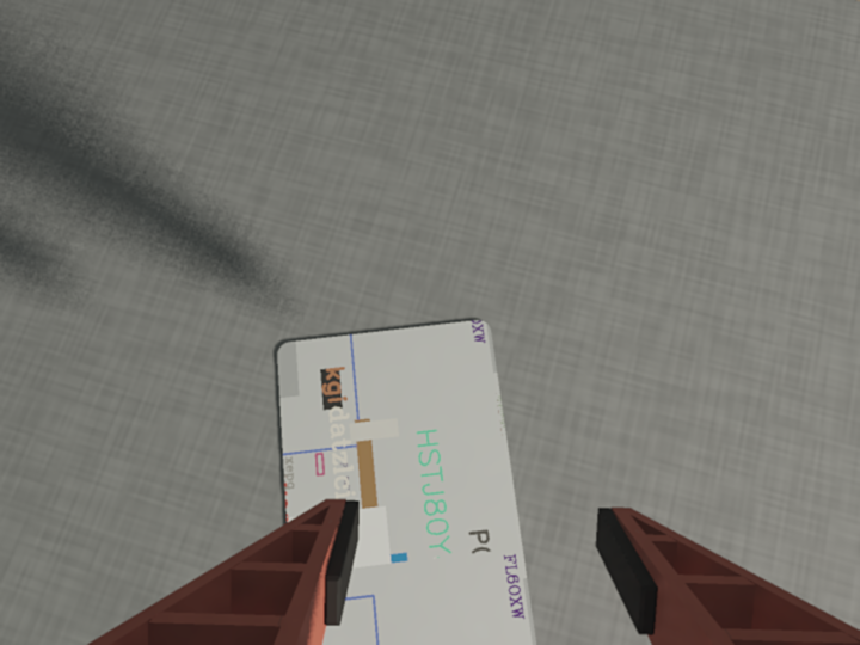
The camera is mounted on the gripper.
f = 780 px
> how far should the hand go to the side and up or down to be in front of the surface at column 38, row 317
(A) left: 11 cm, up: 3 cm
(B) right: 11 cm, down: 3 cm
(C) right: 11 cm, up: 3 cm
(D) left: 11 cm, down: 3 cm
(A) left: 11 cm, up: 3 cm
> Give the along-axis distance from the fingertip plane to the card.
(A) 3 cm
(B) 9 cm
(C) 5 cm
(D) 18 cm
(C) 5 cm
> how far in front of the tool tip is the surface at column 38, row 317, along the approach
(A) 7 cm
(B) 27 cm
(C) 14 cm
(A) 7 cm
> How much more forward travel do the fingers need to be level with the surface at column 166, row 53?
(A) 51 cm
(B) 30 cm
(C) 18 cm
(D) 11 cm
(D) 11 cm
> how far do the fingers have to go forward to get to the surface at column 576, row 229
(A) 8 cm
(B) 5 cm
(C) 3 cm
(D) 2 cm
(A) 8 cm
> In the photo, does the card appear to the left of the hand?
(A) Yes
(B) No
(A) Yes
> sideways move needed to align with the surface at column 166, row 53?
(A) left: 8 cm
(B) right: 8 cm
(A) left: 8 cm
